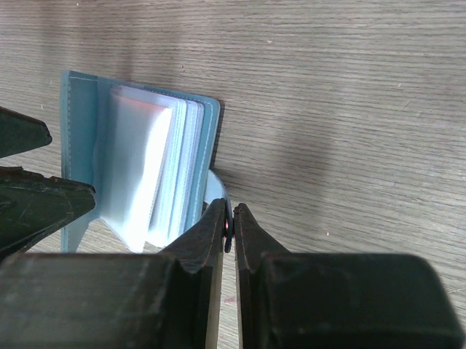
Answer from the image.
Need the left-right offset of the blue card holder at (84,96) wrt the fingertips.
left by 8.9 cm
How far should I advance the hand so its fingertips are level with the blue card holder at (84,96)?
6.6 cm
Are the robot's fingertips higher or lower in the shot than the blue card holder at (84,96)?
lower
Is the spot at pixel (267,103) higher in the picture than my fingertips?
yes
